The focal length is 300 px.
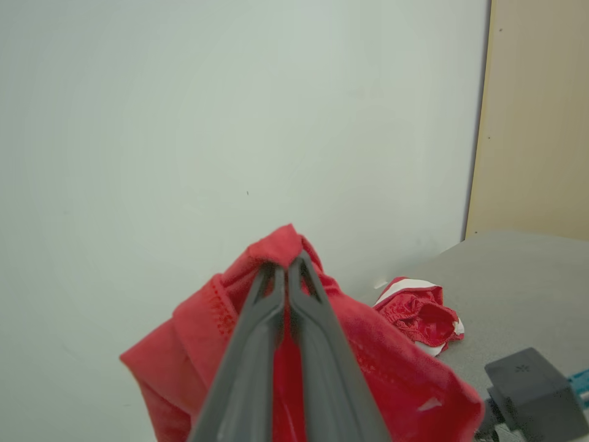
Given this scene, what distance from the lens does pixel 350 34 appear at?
82.2 cm

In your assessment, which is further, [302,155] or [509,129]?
[509,129]

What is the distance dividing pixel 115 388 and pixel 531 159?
1.497 m

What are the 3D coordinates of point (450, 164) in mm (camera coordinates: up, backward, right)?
(235, -1290, 654)

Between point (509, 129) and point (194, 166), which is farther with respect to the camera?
point (509, 129)

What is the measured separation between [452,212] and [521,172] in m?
0.295

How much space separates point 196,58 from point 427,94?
86.4 centimetres

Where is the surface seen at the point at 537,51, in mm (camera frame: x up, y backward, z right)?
(625, -1122, 898)

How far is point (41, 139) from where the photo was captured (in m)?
0.433

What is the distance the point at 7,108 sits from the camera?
1.319 feet

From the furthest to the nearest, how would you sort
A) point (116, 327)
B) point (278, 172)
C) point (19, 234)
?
point (278, 172), point (116, 327), point (19, 234)

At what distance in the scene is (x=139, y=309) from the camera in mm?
560

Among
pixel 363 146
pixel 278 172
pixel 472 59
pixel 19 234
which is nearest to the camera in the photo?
pixel 19 234

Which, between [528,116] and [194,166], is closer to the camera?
[194,166]

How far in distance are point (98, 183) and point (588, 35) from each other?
4.949 ft

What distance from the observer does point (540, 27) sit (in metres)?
1.103

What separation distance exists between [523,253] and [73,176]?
1119mm

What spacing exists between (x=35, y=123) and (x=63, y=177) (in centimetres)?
8.8

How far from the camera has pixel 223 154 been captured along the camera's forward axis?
63.6 cm

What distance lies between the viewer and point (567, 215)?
1.155 m

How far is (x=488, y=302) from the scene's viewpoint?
0.648m

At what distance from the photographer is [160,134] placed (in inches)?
21.62

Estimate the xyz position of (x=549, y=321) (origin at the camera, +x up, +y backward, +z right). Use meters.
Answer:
(-0.193, -0.565, 0.487)
